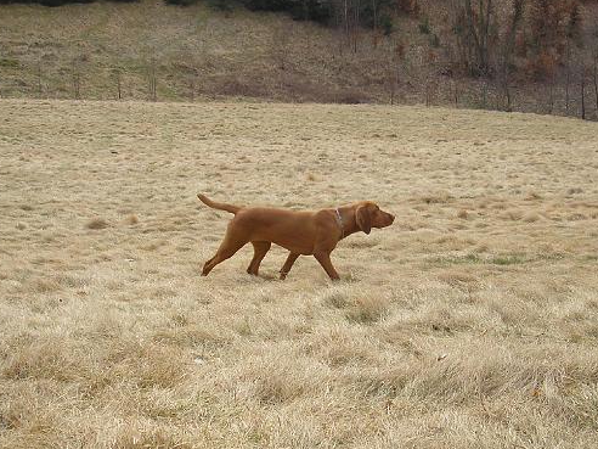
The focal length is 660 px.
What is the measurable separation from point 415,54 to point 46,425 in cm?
4644

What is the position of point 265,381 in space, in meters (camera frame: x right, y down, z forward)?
(-0.21, 0.99, 4.19)

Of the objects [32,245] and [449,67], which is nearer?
[32,245]

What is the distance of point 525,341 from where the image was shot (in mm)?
5270

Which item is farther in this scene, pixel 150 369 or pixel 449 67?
pixel 449 67

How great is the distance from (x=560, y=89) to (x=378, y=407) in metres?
44.4

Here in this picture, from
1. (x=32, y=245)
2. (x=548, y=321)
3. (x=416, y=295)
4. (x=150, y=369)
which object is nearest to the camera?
(x=150, y=369)

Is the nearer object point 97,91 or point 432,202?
point 432,202

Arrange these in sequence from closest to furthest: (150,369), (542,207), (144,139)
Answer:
(150,369) < (542,207) < (144,139)

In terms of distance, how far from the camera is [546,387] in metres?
4.01

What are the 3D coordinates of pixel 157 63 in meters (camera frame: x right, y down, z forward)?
(-8.91, -10.10, 42.26)

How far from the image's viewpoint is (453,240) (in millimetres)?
10620

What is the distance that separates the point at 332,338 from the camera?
17.3 ft

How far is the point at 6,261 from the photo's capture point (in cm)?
927

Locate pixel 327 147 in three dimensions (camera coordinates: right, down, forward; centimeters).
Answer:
(100, -267, 2323)

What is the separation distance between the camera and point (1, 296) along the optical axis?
23.4 ft

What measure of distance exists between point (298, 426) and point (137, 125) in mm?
24315

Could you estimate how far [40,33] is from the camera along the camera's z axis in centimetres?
4412

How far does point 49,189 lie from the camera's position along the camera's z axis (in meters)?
16.4

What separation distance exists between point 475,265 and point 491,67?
39509 millimetres

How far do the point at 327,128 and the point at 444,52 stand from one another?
23.2m

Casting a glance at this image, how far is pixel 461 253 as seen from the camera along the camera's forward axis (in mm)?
9752

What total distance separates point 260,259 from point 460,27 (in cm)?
4314
